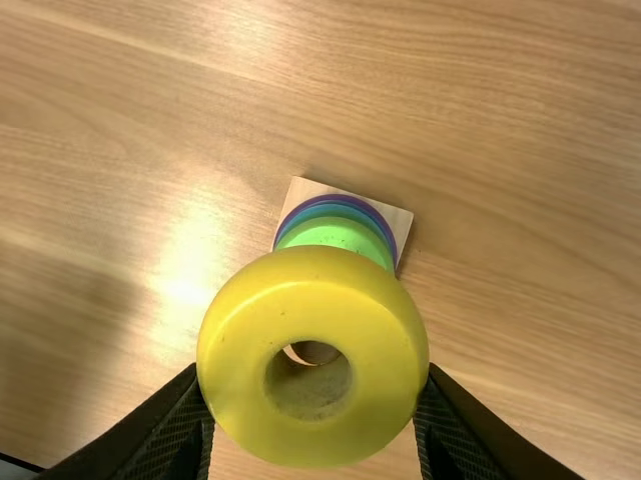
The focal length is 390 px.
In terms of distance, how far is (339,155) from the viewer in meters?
0.270

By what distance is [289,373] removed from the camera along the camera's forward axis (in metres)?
0.094

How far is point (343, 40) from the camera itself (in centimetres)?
26.2

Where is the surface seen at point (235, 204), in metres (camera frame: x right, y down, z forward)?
(-0.056, -0.027, 0.279)

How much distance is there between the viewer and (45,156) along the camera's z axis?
0.286 meters

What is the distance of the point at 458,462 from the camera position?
79mm

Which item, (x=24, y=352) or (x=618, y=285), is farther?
(x=24, y=352)

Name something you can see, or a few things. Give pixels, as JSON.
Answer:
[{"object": "purple ring", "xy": [380, 219]}, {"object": "light green ring", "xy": [340, 235]}, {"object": "yellow ring", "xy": [311, 290]}]

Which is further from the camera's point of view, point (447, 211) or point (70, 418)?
point (70, 418)

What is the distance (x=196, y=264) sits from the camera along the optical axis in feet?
0.939

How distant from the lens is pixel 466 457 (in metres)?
0.074

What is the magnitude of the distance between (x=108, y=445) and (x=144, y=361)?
0.267 meters

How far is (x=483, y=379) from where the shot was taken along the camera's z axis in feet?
0.916

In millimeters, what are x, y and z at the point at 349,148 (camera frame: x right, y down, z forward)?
(24, -65, 269)

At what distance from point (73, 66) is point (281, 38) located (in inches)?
6.01

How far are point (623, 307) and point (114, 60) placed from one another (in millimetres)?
398

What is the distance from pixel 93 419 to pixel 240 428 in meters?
0.294

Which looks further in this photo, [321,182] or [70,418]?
[70,418]
